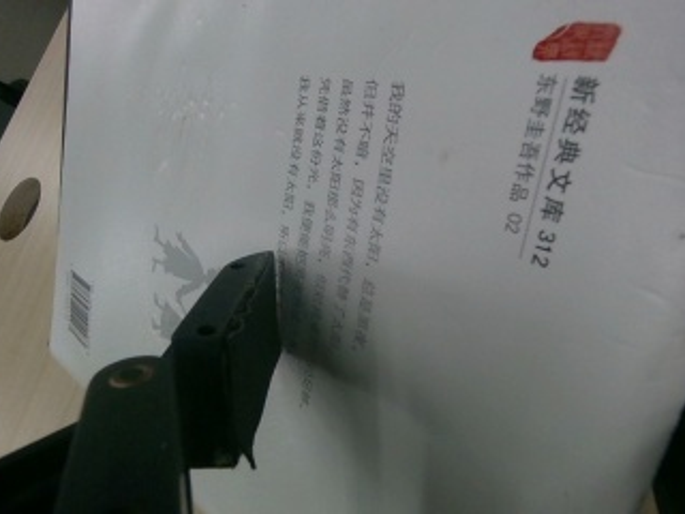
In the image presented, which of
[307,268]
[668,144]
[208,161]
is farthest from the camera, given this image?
[208,161]

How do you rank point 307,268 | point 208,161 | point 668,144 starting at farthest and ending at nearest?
point 208,161 > point 307,268 > point 668,144

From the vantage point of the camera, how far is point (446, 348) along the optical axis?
0.082 meters

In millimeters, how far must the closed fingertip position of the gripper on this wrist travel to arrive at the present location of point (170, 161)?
94

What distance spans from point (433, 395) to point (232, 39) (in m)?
0.104

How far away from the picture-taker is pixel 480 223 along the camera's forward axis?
0.250 ft

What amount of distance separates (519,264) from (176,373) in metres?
0.057

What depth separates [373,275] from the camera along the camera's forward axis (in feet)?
0.304

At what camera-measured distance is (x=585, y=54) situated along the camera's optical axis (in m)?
0.066

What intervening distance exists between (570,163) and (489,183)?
12 mm

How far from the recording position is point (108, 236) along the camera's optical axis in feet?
0.598

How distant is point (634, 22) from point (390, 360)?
0.067 m

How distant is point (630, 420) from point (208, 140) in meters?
0.126

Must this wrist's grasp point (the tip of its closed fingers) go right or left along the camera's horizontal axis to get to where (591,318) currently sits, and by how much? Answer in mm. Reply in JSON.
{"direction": "right", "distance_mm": 23}

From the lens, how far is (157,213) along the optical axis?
0.543ft

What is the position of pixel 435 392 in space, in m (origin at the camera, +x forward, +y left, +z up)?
(0.084, -0.017, -0.025)

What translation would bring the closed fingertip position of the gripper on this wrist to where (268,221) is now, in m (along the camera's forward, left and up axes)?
(0.006, 0.031, 0.017)

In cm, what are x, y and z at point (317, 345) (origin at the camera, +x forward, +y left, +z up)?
(10.1, 0.5, -1.9)

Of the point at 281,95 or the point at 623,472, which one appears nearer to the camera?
the point at 623,472

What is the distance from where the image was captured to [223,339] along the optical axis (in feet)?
0.244

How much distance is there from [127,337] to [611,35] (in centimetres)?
17.3

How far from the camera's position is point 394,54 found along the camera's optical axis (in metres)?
0.085

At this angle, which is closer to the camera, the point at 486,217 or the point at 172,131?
the point at 486,217

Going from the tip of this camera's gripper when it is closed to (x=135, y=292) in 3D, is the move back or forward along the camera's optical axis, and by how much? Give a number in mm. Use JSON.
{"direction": "forward", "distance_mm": 61}

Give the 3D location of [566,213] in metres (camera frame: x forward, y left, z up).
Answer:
(0.067, -0.033, 0.006)

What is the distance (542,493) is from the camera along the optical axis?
7.3cm

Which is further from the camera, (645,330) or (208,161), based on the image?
(208,161)
